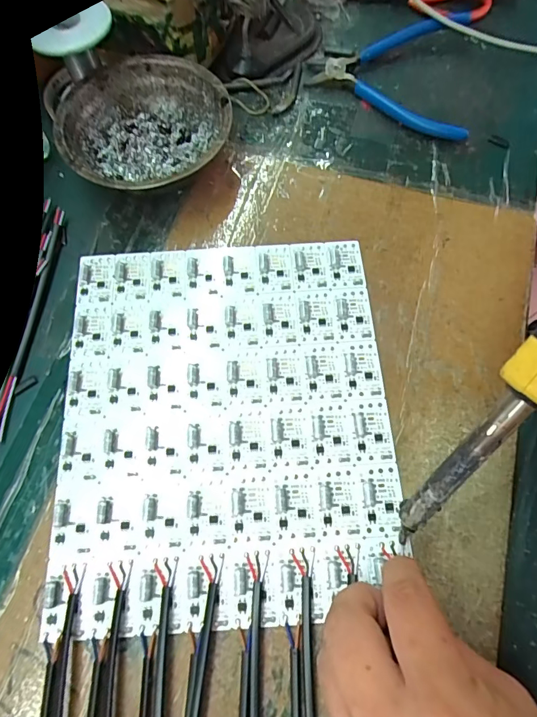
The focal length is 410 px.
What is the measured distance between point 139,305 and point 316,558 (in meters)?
0.198

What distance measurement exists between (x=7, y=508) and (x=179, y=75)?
0.336 metres

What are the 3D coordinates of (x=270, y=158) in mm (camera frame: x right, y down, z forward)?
(2, -163, 336)

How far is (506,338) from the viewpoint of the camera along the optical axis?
0.278m

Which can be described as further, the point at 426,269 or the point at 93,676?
the point at 426,269

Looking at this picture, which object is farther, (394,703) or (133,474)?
(133,474)

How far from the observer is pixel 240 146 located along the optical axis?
1.115 ft

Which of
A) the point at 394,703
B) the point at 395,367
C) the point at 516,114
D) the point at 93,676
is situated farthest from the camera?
the point at 516,114

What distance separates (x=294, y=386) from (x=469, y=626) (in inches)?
6.34

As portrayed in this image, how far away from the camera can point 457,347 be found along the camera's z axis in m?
0.276

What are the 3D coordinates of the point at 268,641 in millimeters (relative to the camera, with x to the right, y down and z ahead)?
(0, 150, 219)

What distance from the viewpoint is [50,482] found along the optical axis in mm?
251

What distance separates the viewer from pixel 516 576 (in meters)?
0.219

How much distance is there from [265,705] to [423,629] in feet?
0.339

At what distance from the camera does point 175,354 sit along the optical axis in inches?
10.86

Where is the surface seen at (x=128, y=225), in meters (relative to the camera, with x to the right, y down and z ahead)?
(-0.108, -0.103, 0.318)

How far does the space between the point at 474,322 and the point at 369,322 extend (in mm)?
72

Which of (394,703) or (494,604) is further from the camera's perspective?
(494,604)

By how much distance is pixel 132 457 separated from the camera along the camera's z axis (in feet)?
0.828

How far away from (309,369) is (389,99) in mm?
249

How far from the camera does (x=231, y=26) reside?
0.358 m

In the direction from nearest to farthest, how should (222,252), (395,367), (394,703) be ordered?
1. (394,703)
2. (395,367)
3. (222,252)

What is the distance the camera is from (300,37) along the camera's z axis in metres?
0.370
